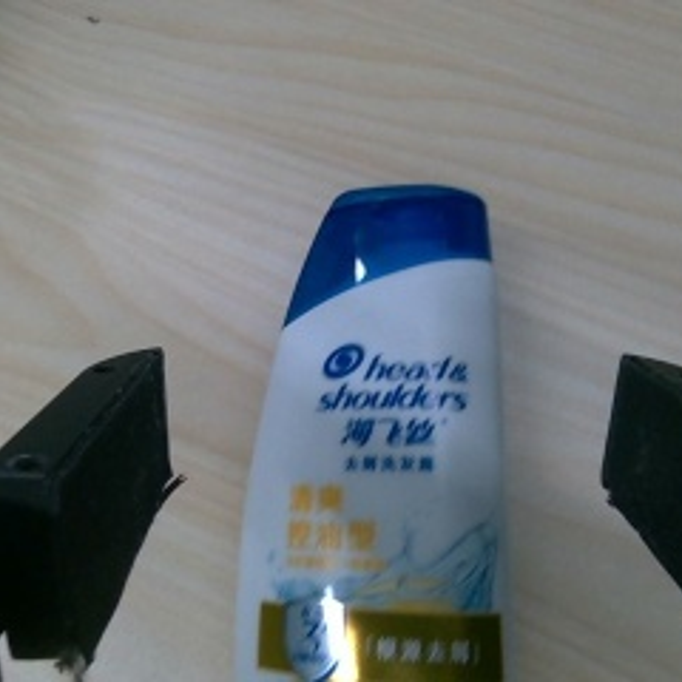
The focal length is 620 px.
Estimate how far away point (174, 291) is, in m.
0.185
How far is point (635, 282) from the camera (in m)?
0.177
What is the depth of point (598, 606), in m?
0.152
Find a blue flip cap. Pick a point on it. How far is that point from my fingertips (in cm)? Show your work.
Where the fingertips would meet: pixel (374, 376), depth ≈ 11.2 cm
Blue flip cap: pixel (396, 228), depth ≈ 14.8 cm
Ahead = object depth − fingertip depth = 14.8 − 11.2 = 3.6 cm
Right of the fingertips ≈ 0.8 cm
Down from the fingertips ≈ -3.3 cm
Straight-line distance = √(ahead² + right² + down²) = √(3.6² + 0.8² + (-3.3)²) = 4.9 cm
